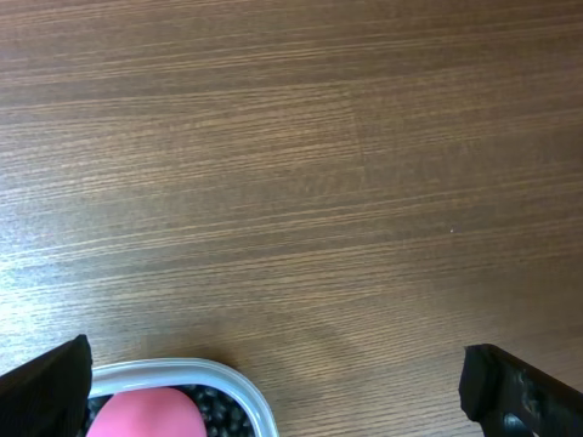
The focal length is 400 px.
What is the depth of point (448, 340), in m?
0.272
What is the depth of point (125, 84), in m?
0.280
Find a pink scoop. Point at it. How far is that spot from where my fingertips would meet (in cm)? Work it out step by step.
Where the fingertips would meet: pixel (281, 362), depth ≈ 9.5 cm
Pink scoop: pixel (150, 412), depth ≈ 20.1 cm
Forward = object depth - fingertip depth = 20.1 - 9.5 = 10.6 cm
Right of the fingertips ≈ -6.8 cm
Down from the fingertips ≈ 6.5 cm
Distance = √(forward² + right² + down²) = √(10.6² + (-6.8)² + 6.5²) = 14.2 cm
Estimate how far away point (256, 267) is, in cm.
27.2
